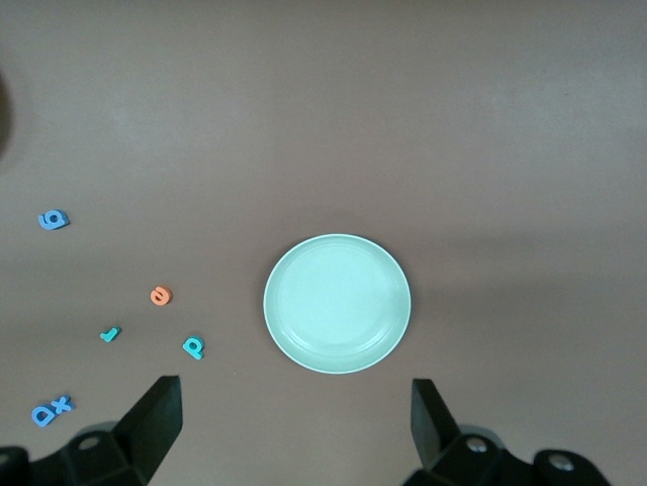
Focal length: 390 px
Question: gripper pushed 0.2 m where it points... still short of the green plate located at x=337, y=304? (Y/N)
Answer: Y.

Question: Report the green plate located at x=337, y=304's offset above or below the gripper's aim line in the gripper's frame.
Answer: 0.068 m down.

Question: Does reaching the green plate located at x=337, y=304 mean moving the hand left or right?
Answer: Right.

